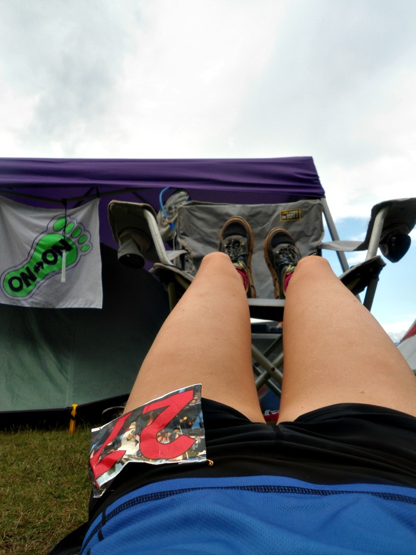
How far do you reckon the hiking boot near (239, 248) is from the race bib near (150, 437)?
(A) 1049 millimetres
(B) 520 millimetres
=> (A) 1049 millimetres
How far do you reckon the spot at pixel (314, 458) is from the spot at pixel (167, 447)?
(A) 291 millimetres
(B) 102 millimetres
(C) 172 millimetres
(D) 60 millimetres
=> (C) 172 millimetres
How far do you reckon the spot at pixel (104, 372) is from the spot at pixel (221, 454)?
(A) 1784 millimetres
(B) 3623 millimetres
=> (A) 1784 millimetres
